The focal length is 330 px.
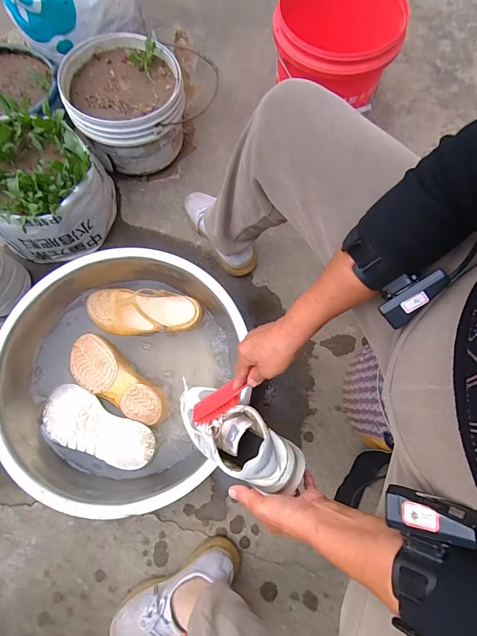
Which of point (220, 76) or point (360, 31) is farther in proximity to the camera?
point (220, 76)

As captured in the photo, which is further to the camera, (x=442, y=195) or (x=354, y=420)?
(x=354, y=420)

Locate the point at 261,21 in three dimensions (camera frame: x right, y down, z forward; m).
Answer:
(0.070, -0.900, 1.015)

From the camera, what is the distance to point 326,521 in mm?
357

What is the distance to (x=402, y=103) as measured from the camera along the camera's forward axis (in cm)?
95.2

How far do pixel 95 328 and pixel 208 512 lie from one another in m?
0.435

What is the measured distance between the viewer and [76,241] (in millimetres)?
744

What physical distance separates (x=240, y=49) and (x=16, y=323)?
3.262 ft

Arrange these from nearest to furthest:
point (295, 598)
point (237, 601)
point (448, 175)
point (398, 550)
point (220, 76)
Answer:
point (448, 175) → point (398, 550) → point (237, 601) → point (295, 598) → point (220, 76)

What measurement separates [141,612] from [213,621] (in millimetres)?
169

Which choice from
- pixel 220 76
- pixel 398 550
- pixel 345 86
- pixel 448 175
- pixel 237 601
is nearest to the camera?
pixel 448 175

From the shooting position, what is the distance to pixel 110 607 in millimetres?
624

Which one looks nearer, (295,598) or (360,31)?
(295,598)

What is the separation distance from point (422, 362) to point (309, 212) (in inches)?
8.35

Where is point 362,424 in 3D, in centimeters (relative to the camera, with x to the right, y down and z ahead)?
(23.7, 20.3, 64.1)

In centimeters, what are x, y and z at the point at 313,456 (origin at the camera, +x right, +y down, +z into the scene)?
(15.4, 28.5, 69.0)

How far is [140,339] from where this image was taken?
2.259ft

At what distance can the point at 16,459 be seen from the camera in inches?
21.90

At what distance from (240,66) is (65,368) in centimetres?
95.6

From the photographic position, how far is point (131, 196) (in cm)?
85.4

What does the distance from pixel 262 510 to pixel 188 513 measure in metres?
0.341

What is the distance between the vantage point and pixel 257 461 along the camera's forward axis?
422 millimetres

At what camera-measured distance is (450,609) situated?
256mm
